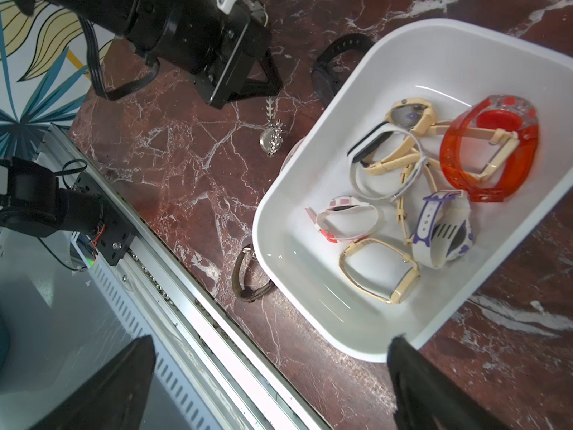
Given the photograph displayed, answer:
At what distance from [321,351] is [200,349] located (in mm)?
159

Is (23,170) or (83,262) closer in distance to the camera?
(23,170)

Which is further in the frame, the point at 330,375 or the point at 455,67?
the point at 330,375

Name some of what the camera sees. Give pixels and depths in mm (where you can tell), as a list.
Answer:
- metal rail (189, 297): 326 mm
- brown-strap watch (244, 275): 303 mm
- white storage box (449, 63): 221 mm
- silver chain watch (271, 140)
- black watch (334, 56): 293 mm

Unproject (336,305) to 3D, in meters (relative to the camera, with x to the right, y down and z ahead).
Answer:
(0.048, 0.083, 0.245)

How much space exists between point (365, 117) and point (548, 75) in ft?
0.417

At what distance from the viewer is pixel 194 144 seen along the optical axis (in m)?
0.358

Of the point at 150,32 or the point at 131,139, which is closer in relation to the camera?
the point at 150,32

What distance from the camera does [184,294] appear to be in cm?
32.8

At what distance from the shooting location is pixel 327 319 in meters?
0.216

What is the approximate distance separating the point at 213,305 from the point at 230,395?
0.319 feet

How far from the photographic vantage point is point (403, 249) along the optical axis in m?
0.239

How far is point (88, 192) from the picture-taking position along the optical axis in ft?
1.373

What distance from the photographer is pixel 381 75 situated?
237 mm

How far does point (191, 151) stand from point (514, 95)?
0.360 m

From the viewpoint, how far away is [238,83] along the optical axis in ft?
0.612

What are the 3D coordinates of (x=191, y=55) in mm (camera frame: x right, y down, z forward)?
(-72, -112, 174)

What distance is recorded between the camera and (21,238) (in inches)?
19.32
